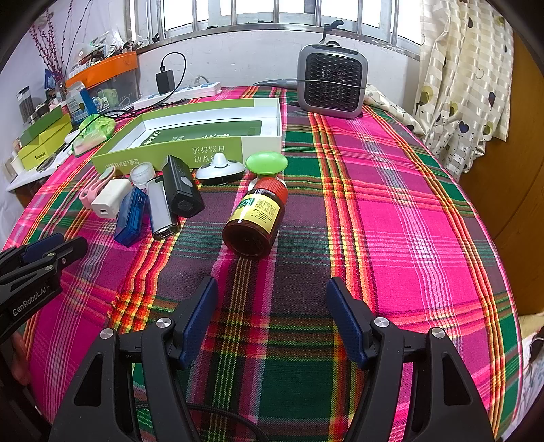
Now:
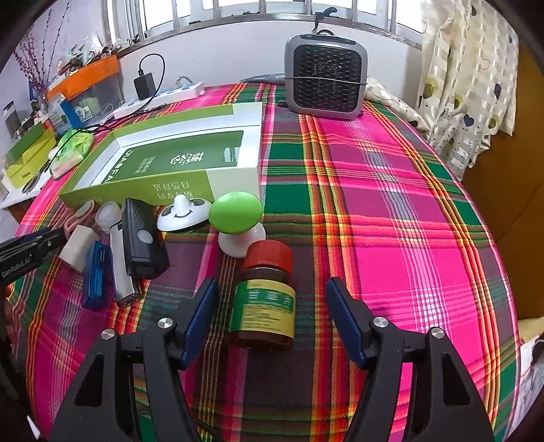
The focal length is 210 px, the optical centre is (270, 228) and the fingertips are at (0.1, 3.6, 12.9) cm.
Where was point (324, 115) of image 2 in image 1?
[330, 113]
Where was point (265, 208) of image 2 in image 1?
[286, 170]
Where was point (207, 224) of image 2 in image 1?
[238, 178]
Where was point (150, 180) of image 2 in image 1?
[190, 143]
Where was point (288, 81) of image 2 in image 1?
[300, 83]
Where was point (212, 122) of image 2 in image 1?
[233, 113]
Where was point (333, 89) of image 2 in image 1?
[338, 91]
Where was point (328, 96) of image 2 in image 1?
[334, 97]
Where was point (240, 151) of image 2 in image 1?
[262, 133]
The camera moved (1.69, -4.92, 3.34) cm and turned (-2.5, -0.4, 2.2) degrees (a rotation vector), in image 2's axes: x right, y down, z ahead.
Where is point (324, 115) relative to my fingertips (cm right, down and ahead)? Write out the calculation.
Same point in image 1: (330, 113)
Lens distortion: too large to triangulate
Estimated depth ≈ 26.8 cm
Right of the camera ≈ 8.0 cm
Down from the camera ≈ -16.6 cm
Offset = (right, down, depth) − fingertips = (8.0, -16.6, 26.8) − (0.1, 3.6, 12.9) = (7.9, -20.2, 13.9) cm
Between the fingers? no
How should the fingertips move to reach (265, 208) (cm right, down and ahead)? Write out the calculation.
Same point in image 1: (286, 170)
Lens distortion: small
Corrected for the turn = (286, 170) rotated by (2.5, 0.4, -2.2) degrees = (285, 159)
Parallax in y = 159 − 208 = -49 px
Pixels from centre = 159 − 228 = -69 px
Depth = (focal length × move down − pixels from centre × move ahead) / parallax = (210 × (-4.92) − (-69) × 3.34) / (-49) = (-1033.2 − (-230.46)) / (-49) = -802.74 / (-49) = 16.4 cm
Right of the camera = (x − centre x) × depth / focal length = (265 − 270) × 16.4 / 210 = -0.4 cm
Down from the camera = (y − centre y) × depth / focal length = (208 − 228) × 16.4 / 210 = -1.6 cm
Offset = (right, down, depth) − fingertips = (-0.4, -1.6, 16.4) − (0.1, 3.6, 12.9) = (-0.5, -5.2, 3.5) cm
Between the fingers? no
